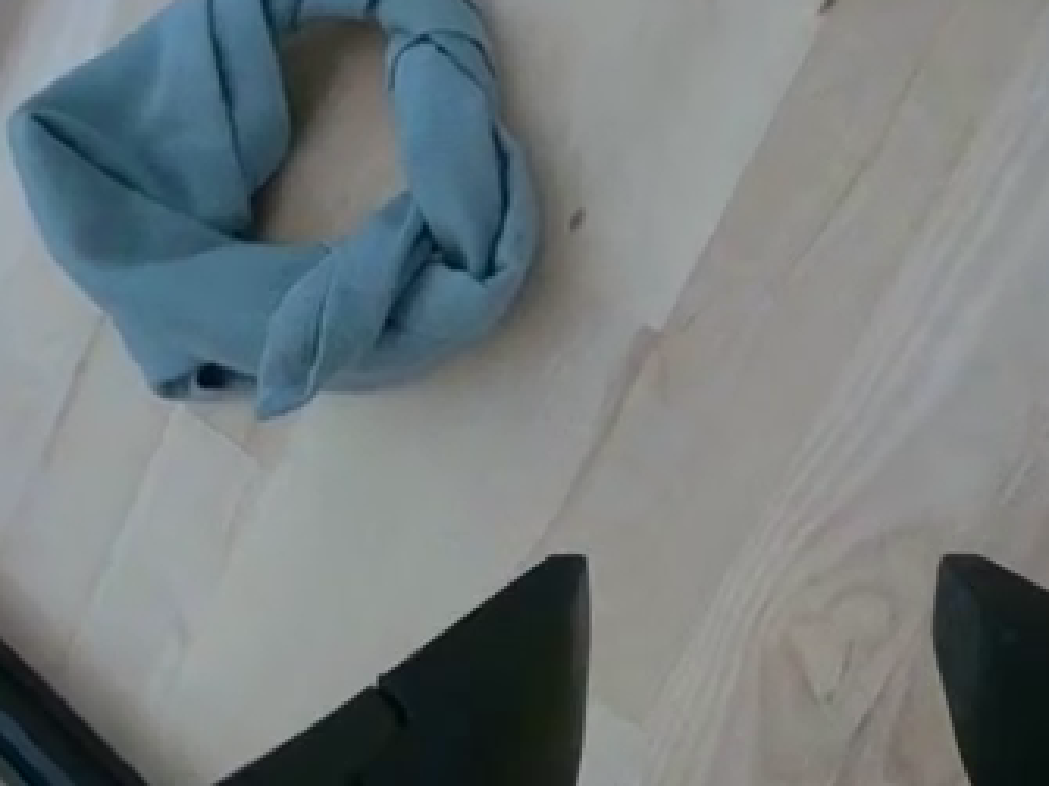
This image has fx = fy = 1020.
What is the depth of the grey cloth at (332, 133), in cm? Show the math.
Physical size ≈ 12.8 cm
Edges: (47, 240), (492, 73)
Size in pixels = √((492 - 47)² + (240 - 73)²) = 475 px
Depth = focal length · physical size / size in pixels = 1020 · 12.8 / 475 = 27.5 cm
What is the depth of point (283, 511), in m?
0.310
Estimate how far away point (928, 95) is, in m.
0.241
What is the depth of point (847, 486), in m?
0.245
